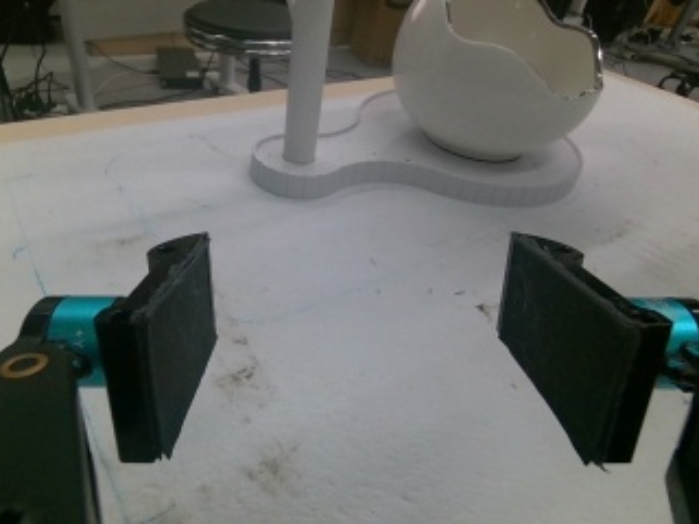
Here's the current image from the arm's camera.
(1) Give me the depth of the bowl at [490, 90]. (in centimeters)
Solution: Roughly 27.6 cm.
(2) Now find how far the spot at pixel [446, 77] is from the bowl at [490, 90]. (in centimeters)
Solution: Roughly 2.6 cm.
(3) What is the distance between the camera and the spot at pixel [300, 188] (centimeters)?
Solution: Roughly 28.2 cm.
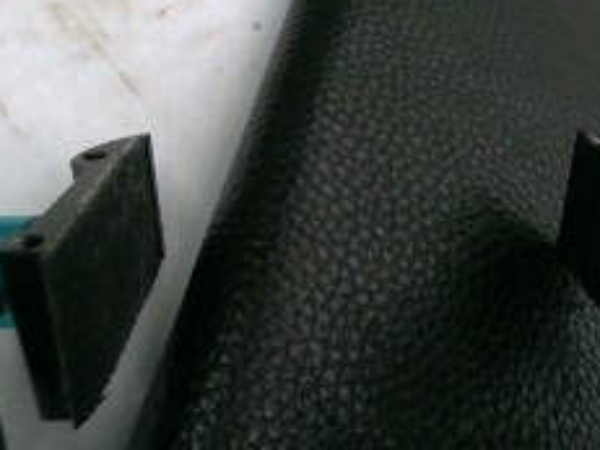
(4) Give me the depth of the case at [442, 230]. (in centimeters)
Solution: Roughly 9.1 cm.
(5) Now find how far the case at [442, 230] is from the spot at pixel [22, 321]. (in centimeters)
Solution: Roughly 6.1 cm.
(6) What is the distance between the camera and the spot at pixel [471, 300] (centimeters)?
Solution: Roughly 8.8 cm.
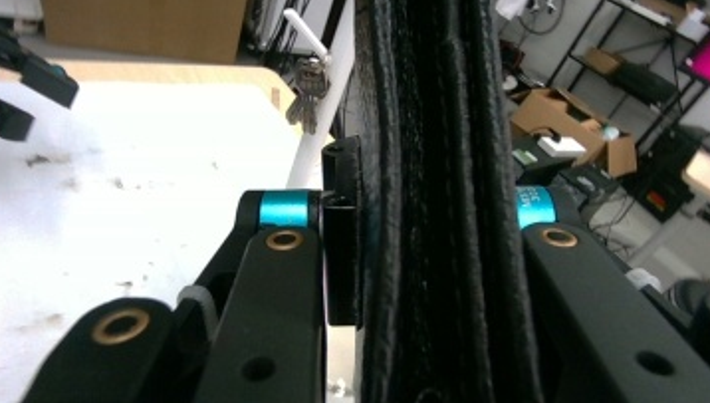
(7) Give me the depth of the spot at pixel [171, 241]. (in centimeters)
Solution: Roughly 38.2 cm.
(8) Now find how far the spot at pixel [173, 98] is from the spot at pixel [486, 219]. (in centimeters)
Solution: Roughly 56.4 cm.
(9) What is the distance between the camera and the spot at pixel [173, 98] (centimeters)?
Solution: Roughly 55.1 cm.
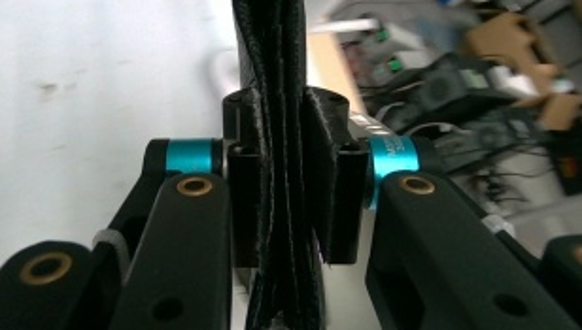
(10) Give me the depth of the folded black wallet at [274, 63]. (in centimeters)
Solution: Roughly 10.7 cm.
(11) Now find how far the spot at pixel [524, 34] is from the folded black wallet at [274, 63]. (in centimeters)
Solution: Roughly 286.7 cm.
(12) What is the distance between the camera and the spot at pixel [152, 132] (centimeters)?
Solution: Roughly 27.0 cm.
